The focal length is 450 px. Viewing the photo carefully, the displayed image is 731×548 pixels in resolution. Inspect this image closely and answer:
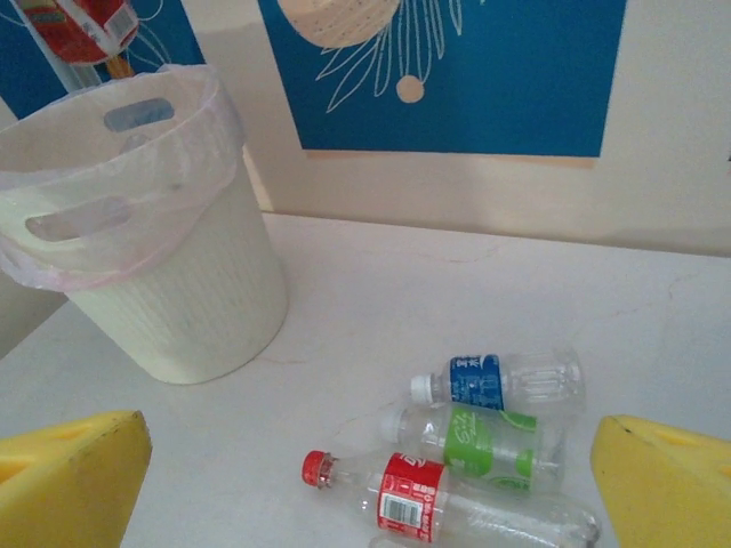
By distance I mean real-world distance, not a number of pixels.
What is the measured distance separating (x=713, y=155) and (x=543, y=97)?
0.190 m

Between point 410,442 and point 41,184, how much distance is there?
14.76 inches

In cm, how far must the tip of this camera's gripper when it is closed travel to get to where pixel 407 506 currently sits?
30.0

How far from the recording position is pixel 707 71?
17.02 inches

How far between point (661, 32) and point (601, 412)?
370mm

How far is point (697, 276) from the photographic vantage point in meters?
0.527

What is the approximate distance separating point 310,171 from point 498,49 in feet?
1.118

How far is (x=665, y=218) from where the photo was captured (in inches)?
21.50

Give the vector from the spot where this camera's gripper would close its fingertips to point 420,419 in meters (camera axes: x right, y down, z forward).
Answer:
(0.052, 0.101, 0.321)

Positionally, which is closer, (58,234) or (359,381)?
(58,234)

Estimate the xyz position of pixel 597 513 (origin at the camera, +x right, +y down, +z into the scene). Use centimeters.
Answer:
(19.6, 20.0, 37.1)

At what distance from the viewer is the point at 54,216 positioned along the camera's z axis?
0.366m

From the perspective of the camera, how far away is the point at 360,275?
2.123ft

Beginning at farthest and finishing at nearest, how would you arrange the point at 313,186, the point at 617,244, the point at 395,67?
the point at 313,186 > the point at 617,244 > the point at 395,67

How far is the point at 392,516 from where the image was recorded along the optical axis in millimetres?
357

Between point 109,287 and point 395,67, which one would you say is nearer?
point 109,287

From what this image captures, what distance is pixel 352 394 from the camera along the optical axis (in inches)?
19.85

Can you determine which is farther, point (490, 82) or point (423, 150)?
point (423, 150)

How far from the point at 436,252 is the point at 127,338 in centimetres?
41.4

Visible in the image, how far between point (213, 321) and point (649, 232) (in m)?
0.547

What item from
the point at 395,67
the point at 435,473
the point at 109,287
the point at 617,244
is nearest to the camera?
the point at 435,473

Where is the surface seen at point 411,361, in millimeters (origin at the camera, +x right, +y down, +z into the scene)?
(56, 101, 521)

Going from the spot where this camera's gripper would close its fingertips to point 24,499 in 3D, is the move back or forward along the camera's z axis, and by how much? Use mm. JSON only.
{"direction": "back", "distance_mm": 31}

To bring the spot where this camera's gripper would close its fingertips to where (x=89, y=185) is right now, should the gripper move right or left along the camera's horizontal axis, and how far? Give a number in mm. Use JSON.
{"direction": "left", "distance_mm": 219}

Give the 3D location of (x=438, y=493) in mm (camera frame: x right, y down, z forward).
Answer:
(59, 173, 351)

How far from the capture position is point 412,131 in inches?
23.77

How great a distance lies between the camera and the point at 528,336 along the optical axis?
0.515 metres
